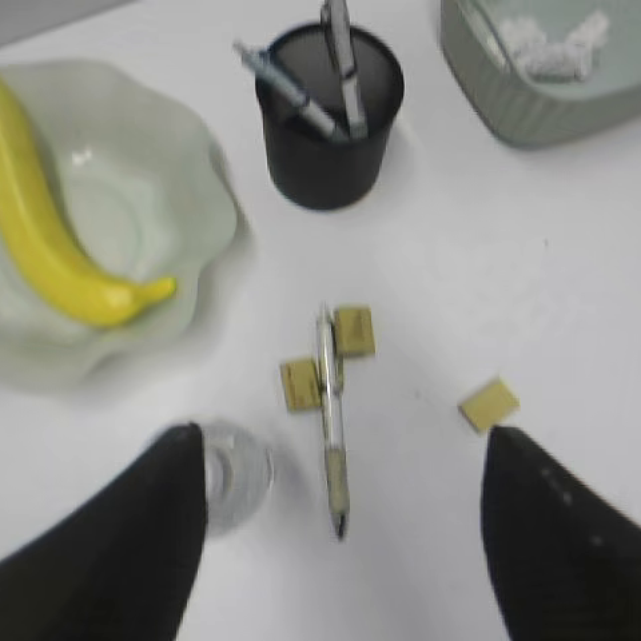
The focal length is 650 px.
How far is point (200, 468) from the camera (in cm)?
11.4
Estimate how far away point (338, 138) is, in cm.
38.1
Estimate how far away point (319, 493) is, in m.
0.397
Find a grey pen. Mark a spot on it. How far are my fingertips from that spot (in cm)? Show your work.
Where the fingertips would meet: pixel (344, 490), depth ~ 12.0 cm
Grey pen: pixel (326, 359), depth ~ 41.3 cm
Forward = object depth - fingertip depth = 41.3 - 12.0 = 29.3 cm
Right of the fingertips ~ -0.4 cm
Down from the fingertips ~ 0.5 cm
Total distance = sqrt(forward**2 + right**2 + down**2) = sqrt(29.3**2 + (-0.4)**2 + 0.5**2) = 29.3 cm
